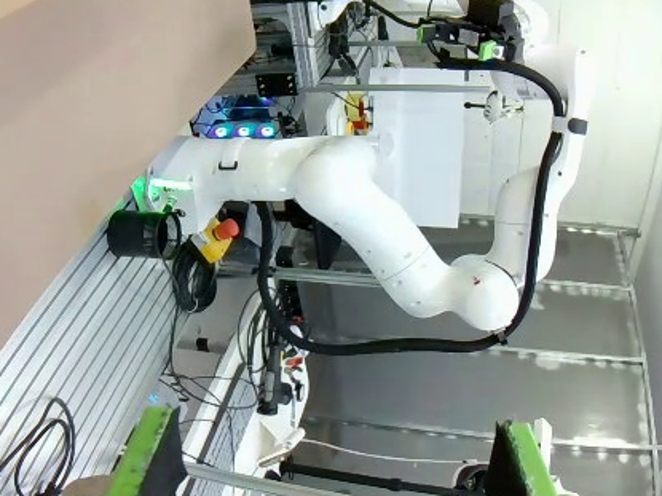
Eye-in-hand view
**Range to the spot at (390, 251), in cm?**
about 95.1 centimetres

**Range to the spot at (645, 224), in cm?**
about 399.8 centimetres

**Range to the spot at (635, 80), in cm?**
about 355.9 centimetres

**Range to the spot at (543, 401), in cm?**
about 321.3 centimetres

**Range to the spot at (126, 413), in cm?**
about 96.7 centimetres

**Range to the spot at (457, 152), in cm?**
about 209.6 centimetres

